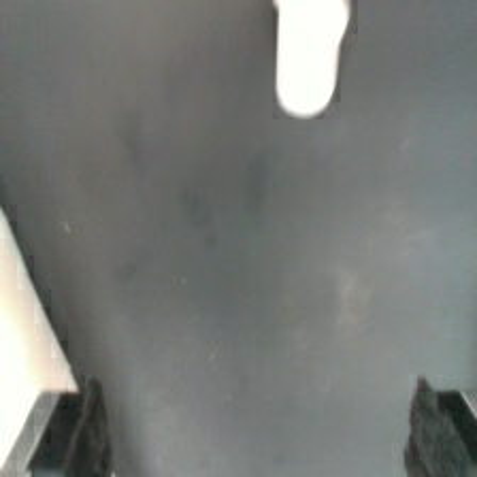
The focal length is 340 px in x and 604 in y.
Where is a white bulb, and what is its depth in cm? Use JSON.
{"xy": [309, 33], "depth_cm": 10.3}
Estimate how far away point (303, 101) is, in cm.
11.4
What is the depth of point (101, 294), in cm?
16.0
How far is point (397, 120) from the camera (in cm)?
14.1
